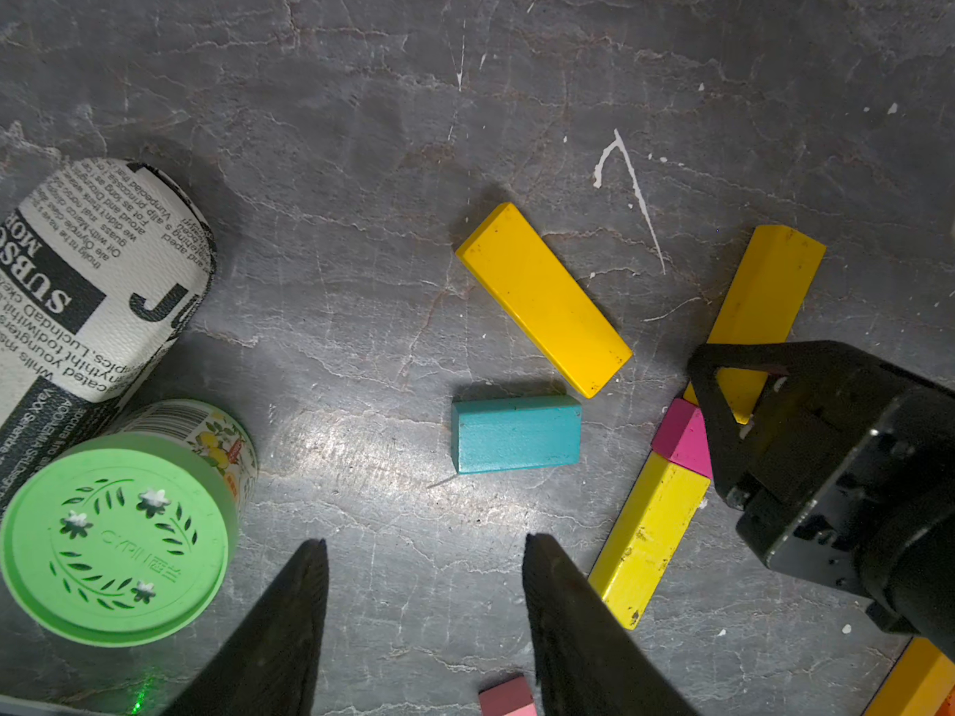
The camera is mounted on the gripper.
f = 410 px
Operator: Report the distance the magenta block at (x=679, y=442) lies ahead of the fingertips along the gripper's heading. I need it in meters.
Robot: 0.100
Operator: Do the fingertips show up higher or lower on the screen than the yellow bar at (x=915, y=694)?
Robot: higher
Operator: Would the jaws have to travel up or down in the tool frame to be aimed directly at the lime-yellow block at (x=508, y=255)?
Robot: up
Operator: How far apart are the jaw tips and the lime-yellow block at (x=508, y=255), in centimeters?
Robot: 12.2
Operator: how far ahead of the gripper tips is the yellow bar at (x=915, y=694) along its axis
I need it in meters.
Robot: 0.080
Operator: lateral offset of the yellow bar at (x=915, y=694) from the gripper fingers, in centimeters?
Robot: 32.7 right
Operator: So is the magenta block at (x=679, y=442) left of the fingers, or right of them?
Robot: right
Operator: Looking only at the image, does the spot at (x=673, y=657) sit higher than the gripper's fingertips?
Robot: no
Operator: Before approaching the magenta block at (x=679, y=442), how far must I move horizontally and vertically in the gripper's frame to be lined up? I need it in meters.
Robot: 0.128 right and 0.051 down
